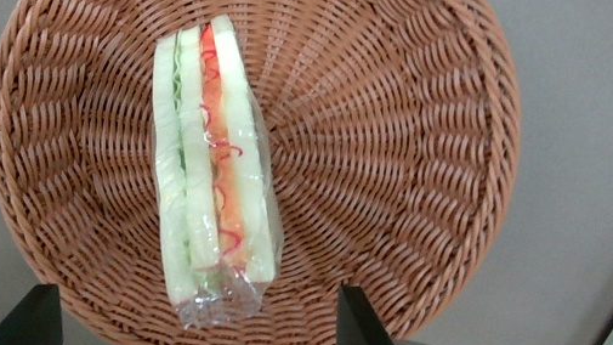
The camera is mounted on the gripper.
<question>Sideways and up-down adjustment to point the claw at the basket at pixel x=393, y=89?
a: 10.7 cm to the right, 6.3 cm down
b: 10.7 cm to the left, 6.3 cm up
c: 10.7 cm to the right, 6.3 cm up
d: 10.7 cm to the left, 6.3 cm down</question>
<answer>c</answer>
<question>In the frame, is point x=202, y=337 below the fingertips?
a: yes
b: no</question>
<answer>a</answer>
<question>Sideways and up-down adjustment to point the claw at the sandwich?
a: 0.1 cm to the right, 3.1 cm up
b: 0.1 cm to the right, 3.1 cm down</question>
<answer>a</answer>
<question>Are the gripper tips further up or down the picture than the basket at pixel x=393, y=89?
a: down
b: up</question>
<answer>a</answer>
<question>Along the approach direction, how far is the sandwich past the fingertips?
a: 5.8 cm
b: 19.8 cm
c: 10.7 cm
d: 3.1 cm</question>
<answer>a</answer>
